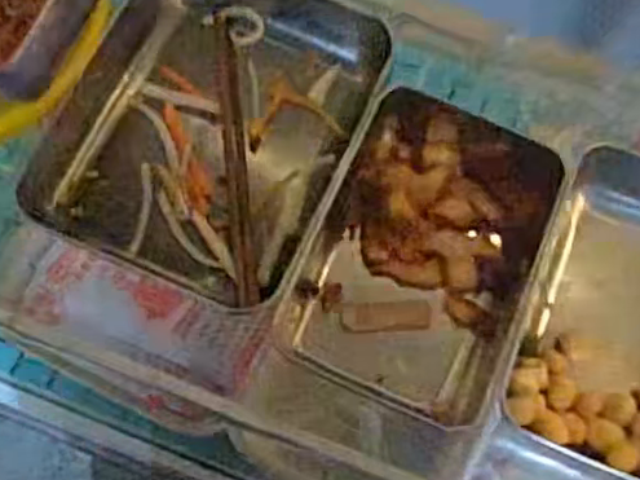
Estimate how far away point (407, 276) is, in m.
0.55
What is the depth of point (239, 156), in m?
0.59
